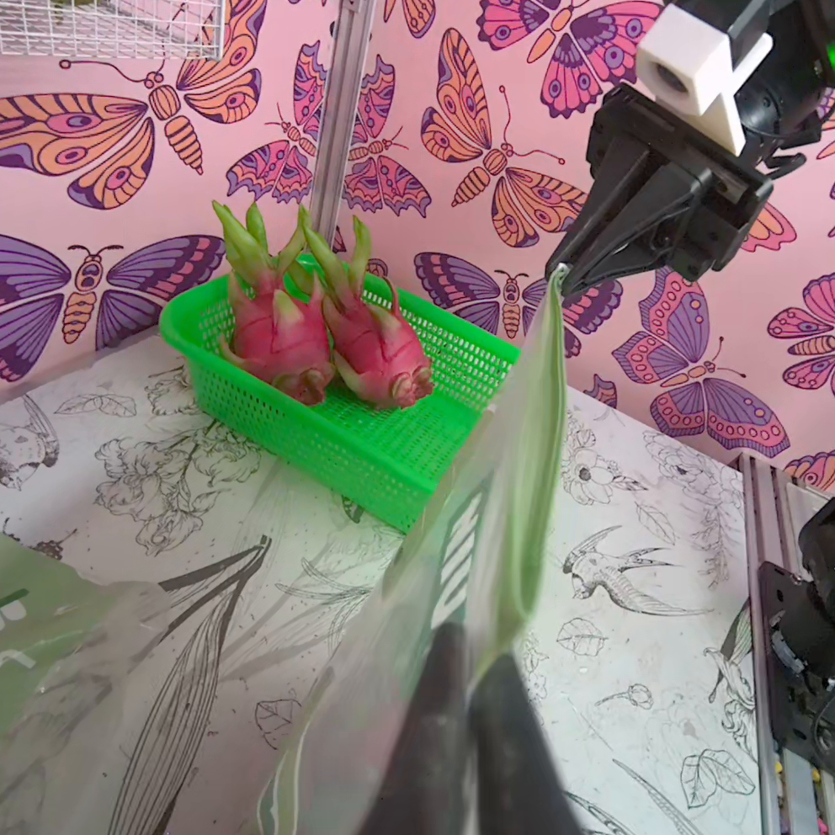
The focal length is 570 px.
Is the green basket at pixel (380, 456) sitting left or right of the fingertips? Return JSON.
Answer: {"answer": "left"}
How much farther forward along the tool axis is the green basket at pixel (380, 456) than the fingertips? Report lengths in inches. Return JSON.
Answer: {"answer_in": 12.1}
